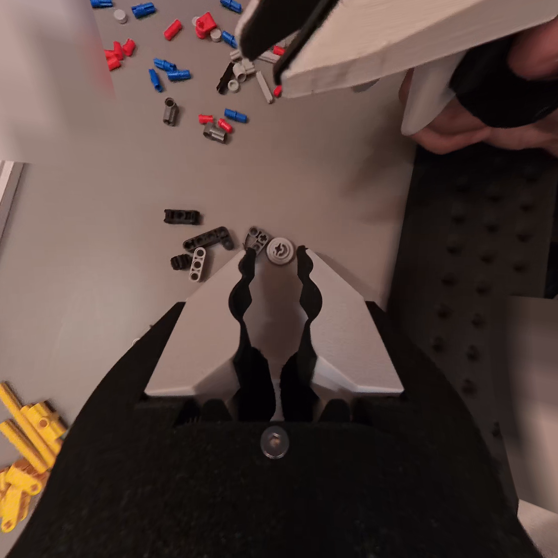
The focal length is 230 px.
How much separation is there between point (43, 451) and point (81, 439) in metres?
0.15

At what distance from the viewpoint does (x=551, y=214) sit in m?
0.16

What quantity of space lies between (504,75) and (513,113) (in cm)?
1.2

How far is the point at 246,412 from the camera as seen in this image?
156mm

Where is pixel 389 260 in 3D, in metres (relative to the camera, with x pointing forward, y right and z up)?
(0.173, 0.081, 0.014)

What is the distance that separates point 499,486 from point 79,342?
0.912 ft

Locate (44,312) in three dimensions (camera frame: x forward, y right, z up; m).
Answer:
(0.152, -0.152, -0.022)

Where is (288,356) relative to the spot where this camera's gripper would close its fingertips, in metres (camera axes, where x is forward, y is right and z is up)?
(0.009, 0.006, -0.068)

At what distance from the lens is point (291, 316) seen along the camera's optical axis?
0.538ft

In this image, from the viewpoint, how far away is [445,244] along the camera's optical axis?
0.510ft

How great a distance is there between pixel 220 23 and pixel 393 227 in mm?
202

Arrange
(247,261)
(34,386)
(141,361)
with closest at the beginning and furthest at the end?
1. (141,361)
2. (247,261)
3. (34,386)

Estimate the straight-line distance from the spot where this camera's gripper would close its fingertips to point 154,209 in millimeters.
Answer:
94

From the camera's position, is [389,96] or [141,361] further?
[389,96]

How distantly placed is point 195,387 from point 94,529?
29 millimetres

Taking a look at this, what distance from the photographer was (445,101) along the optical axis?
0.284 feet

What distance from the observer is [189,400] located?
0.203 feet

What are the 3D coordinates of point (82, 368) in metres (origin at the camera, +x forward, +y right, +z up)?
(0.151, -0.127, -0.058)

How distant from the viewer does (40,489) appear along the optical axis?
5.42 inches

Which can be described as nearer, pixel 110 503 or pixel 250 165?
pixel 110 503

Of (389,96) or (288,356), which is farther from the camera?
(389,96)

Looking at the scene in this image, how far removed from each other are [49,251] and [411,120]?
217mm

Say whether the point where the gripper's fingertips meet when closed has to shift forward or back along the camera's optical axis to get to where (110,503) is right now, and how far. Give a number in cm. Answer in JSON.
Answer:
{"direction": "back", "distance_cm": 11.1}

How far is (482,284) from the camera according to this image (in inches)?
6.06

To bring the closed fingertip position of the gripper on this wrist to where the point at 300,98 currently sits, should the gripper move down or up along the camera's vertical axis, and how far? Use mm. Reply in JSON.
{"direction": "up", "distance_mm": 123}

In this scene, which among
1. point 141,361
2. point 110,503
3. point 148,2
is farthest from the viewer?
point 148,2

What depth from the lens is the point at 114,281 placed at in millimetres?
157
